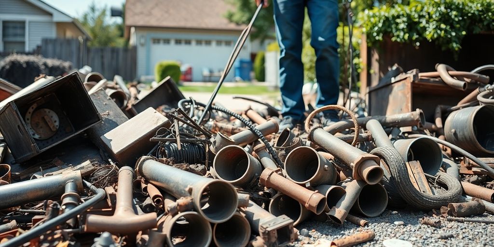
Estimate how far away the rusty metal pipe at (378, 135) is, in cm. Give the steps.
Opposite edges: (371, 119), (386, 147)
True size ≈ 26.6 cm
Apparent size = √((386 − 371)² + (147 − 119)²) = 32 px
Focal length ≈ 430 px
Depth = focal length × true size ÷ apparent size = 430 × 26.6 ÷ 32 = 357.4 cm
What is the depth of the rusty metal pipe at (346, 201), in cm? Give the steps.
Opposite edges: (357, 180), (333, 221)
True size ≈ 30.2 cm
Apparent size = √((357 − 333)² + (221 − 180)²) = 48 px
Depth = focal length × true size ÷ apparent size = 430 × 30.2 ÷ 48 = 270.5 cm
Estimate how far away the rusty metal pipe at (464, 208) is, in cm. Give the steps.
Opposite edges: (448, 211), (485, 206)
True size ≈ 24.9 cm
Apparent size = √((485 − 448)² + (211 − 206)²) = 37 px
Depth = focal length × true size ÷ apparent size = 430 × 24.9 ÷ 37 = 289.4 cm
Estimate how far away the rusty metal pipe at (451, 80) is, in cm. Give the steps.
Opposite edges: (437, 63), (464, 90)
True size ≈ 38.5 cm
Apparent size = √((464 − 437)² + (90 − 63)²) = 38 px
Depth = focal length × true size ÷ apparent size = 430 × 38.5 ÷ 38 = 435.7 cm
